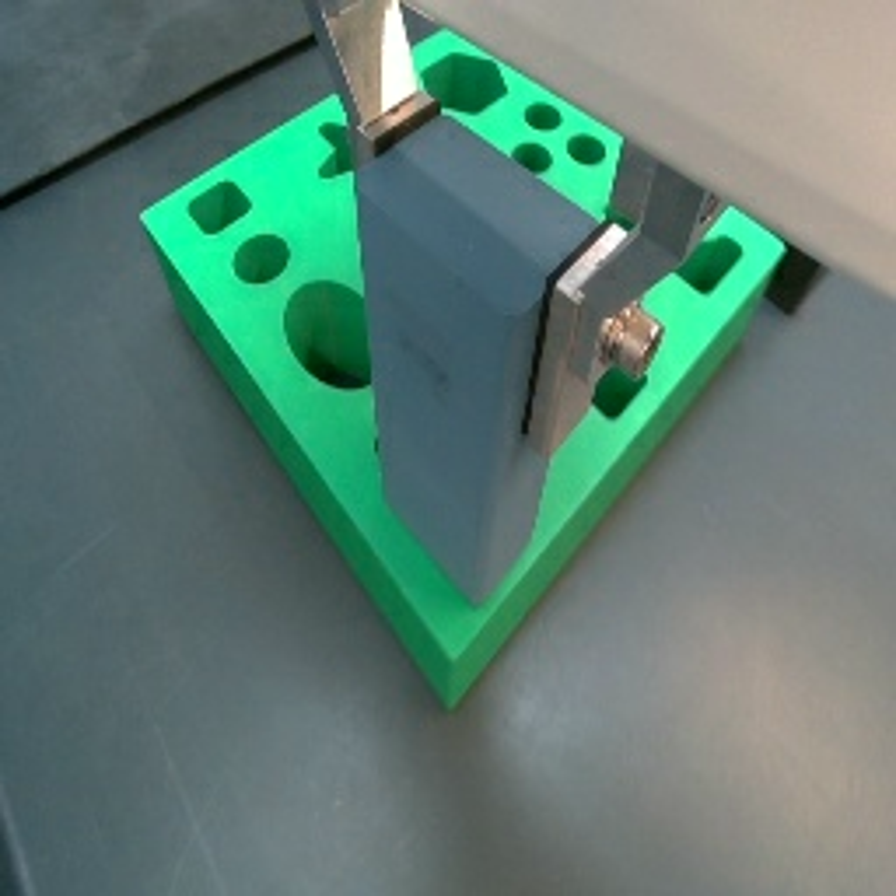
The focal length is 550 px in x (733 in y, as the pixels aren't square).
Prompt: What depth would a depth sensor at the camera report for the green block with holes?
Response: 27 cm

